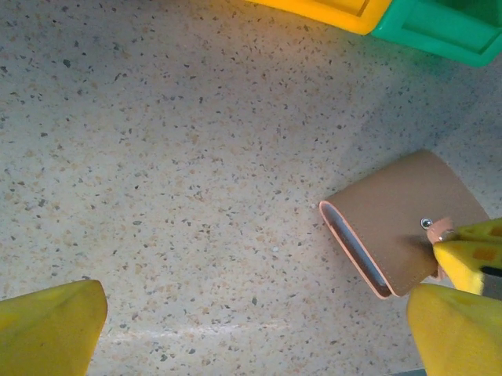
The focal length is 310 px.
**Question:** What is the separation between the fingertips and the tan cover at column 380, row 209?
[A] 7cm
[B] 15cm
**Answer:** [B] 15cm

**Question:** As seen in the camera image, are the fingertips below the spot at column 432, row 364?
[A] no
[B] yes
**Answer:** [A] no

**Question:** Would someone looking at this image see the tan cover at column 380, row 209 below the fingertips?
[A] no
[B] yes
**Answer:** [A] no

